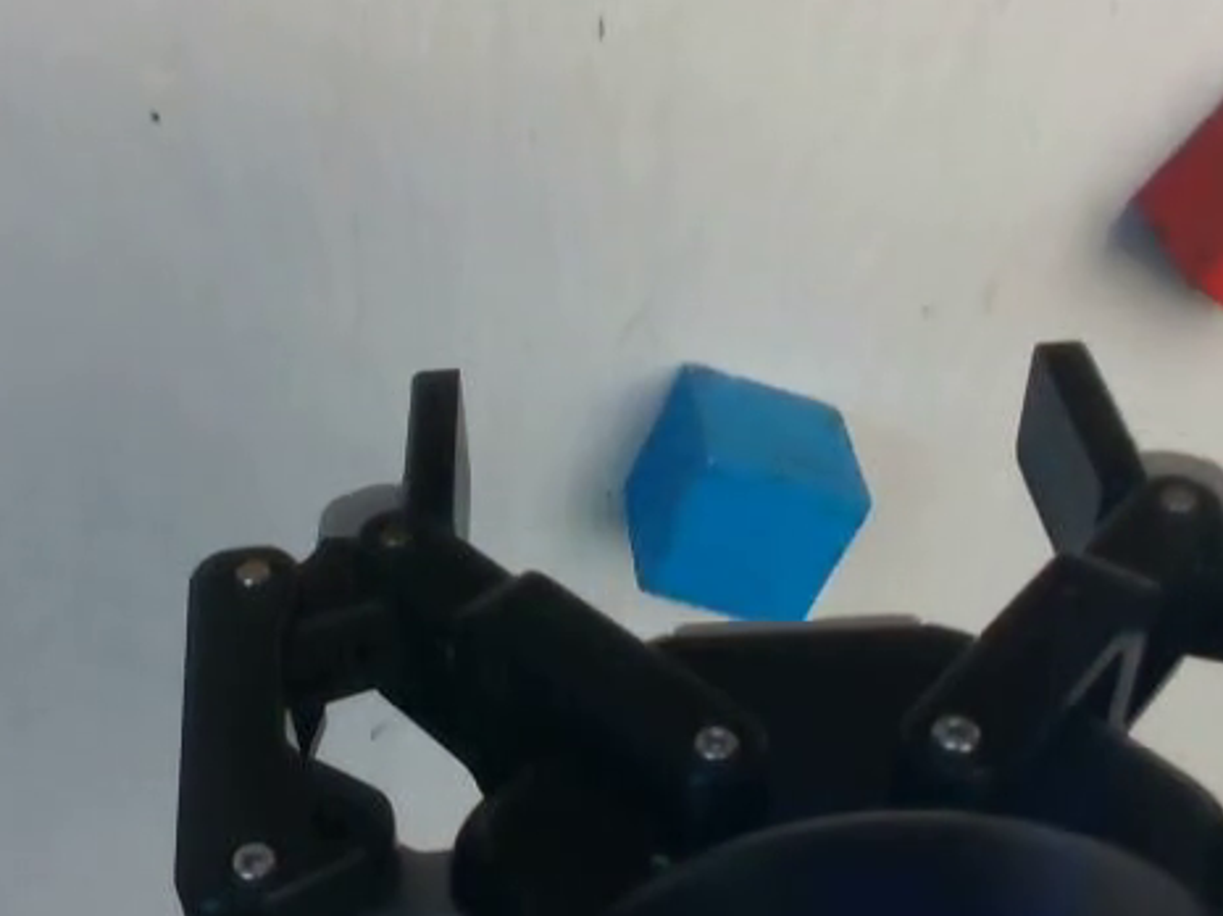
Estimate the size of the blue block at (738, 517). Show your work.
Real span ~ 6.7 cm
Endpoints: (708, 610), (781, 390)
Span in pixels = sqrt((781 - 708)**2 + (610 - 390)**2) = 232 px
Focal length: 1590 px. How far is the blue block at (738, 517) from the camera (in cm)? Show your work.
Depth = focal length * real span / span in pixels = 1590 * 6.7 / 232 = 45.9 cm
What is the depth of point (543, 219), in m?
0.427
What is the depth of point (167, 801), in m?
0.565
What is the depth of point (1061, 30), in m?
0.400
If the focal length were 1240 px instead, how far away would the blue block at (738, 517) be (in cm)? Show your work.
Depth = focal length * real span / span in pixels = 1240 * 6.7 / 232 = 35.8 cm
